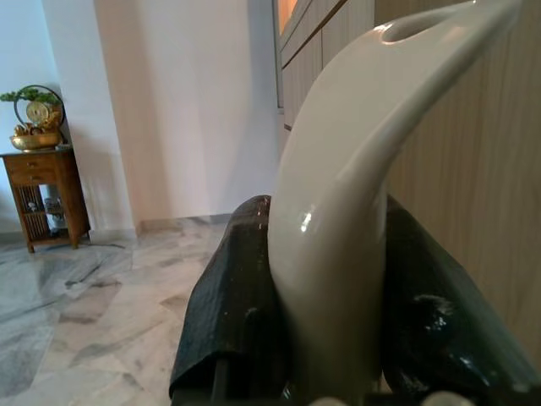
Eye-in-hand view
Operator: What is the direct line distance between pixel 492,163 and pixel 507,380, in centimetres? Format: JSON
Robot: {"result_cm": 63}
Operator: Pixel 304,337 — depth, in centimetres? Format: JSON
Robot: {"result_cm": 6}
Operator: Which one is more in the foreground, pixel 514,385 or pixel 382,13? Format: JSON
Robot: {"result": "pixel 514,385"}
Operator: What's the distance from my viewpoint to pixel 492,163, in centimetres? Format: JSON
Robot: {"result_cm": 60}
